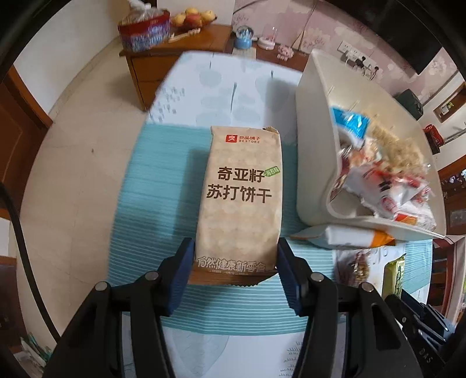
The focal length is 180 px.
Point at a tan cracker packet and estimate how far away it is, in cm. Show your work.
Position in the image: (240, 211)
Edge pixels: (200, 202), (281, 210)
Span in pixels = √((281 - 200)² + (210 - 202)²) = 81 px
Actual span ≈ 5.5 cm
Depth = focal length · actual span / span in pixels = 180 · 5.5 / 81 = 12.2 cm
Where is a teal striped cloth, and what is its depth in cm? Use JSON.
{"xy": [159, 200], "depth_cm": 16.9}
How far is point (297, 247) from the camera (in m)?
0.17
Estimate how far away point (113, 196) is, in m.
0.79
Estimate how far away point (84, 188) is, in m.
0.77
